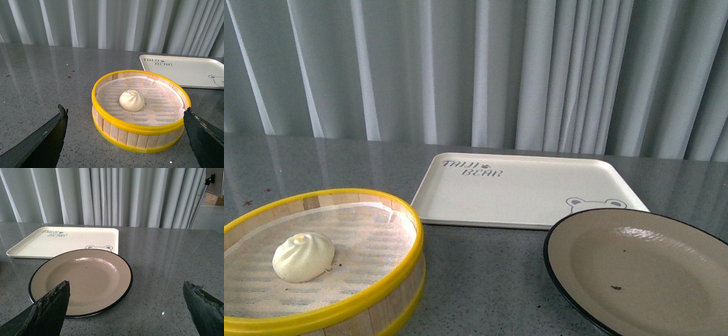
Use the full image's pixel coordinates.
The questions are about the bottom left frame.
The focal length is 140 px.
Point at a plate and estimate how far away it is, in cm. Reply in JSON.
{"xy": [84, 280], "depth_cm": 33.1}
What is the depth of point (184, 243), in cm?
56.4
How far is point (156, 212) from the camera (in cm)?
66.4
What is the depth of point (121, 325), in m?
0.254
